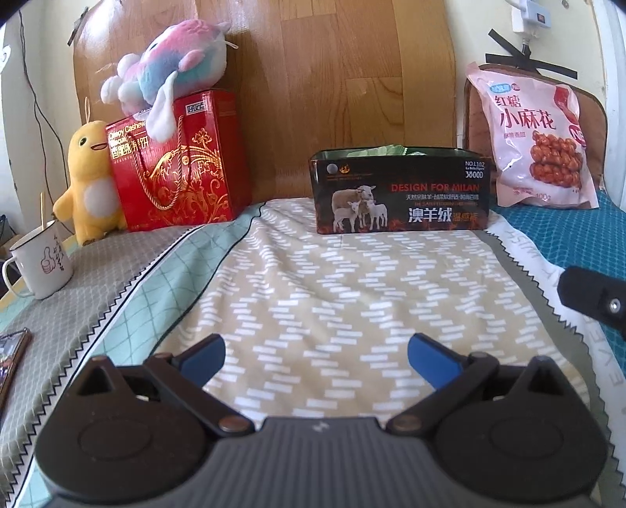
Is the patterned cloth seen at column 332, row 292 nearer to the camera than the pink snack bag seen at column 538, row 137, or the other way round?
patterned cloth
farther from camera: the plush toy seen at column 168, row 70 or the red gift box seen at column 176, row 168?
red gift box
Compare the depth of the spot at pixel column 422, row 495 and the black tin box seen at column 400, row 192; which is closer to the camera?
spot at pixel column 422, row 495
